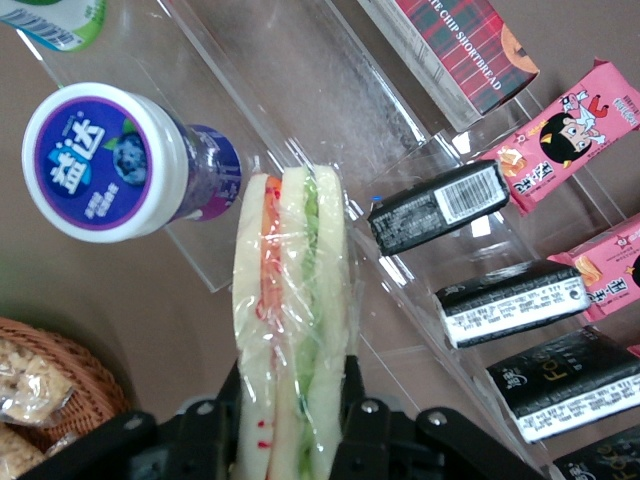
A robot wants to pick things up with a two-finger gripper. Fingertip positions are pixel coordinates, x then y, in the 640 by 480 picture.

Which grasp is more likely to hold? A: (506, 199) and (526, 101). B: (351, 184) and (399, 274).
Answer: B

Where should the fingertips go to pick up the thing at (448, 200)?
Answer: [[412, 164], [447, 243]]

